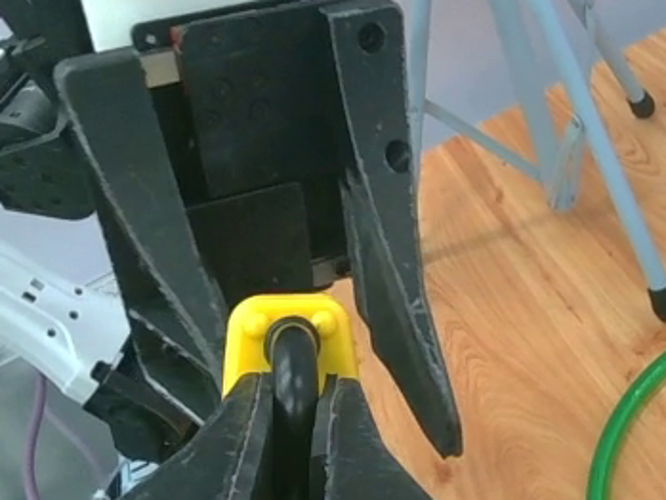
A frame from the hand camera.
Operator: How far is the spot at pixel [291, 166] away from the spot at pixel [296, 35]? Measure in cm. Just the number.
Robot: 3.8
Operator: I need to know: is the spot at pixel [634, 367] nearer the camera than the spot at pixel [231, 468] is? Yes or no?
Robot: No
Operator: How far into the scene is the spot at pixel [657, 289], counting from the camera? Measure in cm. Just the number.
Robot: 55.3
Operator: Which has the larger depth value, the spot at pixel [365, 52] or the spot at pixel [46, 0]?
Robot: spot at pixel [46, 0]
